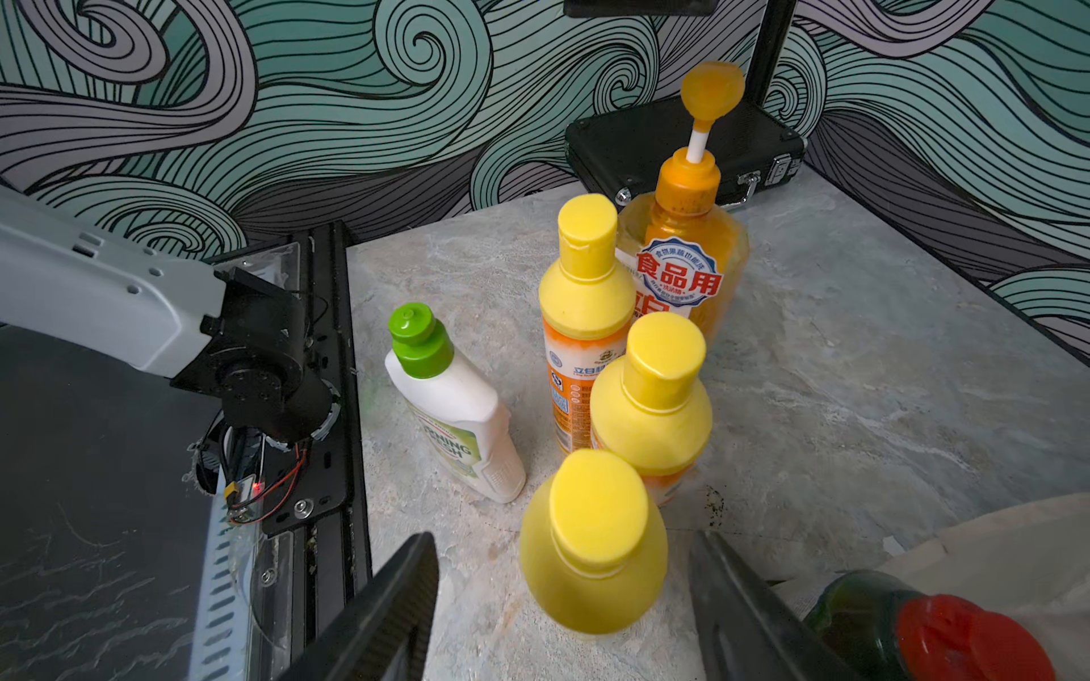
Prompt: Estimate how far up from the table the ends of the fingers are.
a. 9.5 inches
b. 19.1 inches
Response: a. 9.5 inches

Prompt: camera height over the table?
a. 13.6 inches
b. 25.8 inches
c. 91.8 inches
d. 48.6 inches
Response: a. 13.6 inches

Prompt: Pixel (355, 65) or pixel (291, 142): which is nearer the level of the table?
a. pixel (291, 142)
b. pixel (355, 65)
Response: a. pixel (291, 142)

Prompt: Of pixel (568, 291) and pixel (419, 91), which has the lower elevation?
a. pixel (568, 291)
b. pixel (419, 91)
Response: b. pixel (419, 91)

